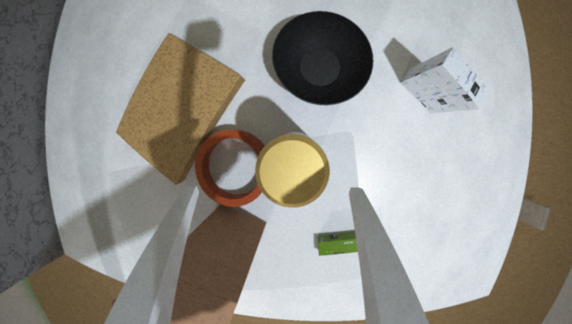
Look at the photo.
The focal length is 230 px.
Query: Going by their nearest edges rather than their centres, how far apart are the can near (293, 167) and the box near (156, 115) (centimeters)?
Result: 8
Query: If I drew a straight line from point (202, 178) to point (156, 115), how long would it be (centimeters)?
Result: 11
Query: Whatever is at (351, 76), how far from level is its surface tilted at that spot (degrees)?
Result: 48
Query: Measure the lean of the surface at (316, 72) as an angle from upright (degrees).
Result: 90
